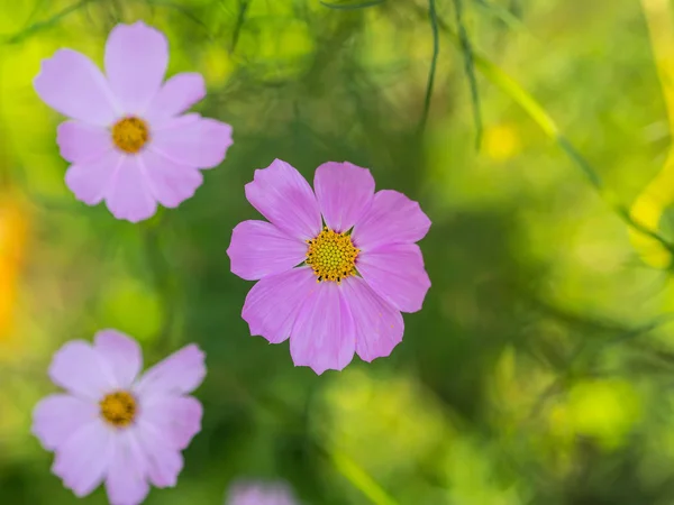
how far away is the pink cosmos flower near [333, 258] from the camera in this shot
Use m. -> 0.294
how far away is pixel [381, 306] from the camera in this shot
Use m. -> 0.285
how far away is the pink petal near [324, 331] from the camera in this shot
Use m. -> 0.285
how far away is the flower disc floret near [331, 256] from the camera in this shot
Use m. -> 0.294
